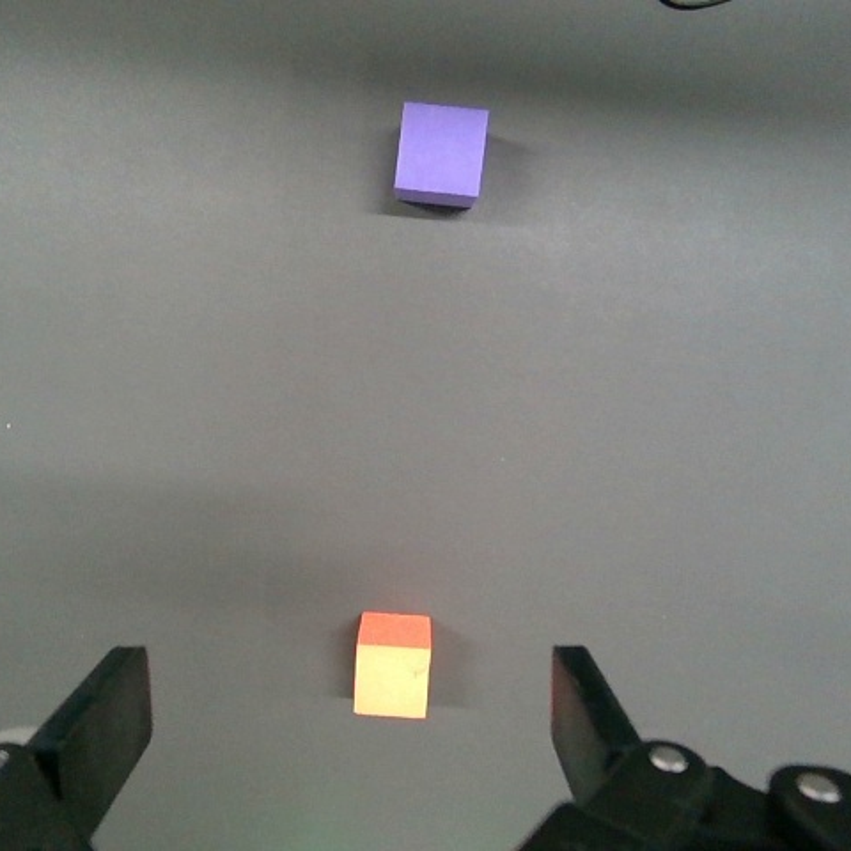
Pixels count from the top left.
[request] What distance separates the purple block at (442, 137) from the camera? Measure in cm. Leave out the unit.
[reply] 48.8
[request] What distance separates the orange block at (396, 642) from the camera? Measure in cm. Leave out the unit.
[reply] 56.3
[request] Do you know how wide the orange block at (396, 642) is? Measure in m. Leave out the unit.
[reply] 0.058
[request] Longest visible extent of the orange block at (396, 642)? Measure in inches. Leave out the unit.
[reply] 3.2
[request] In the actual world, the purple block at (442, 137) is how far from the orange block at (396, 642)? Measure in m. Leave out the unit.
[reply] 0.392
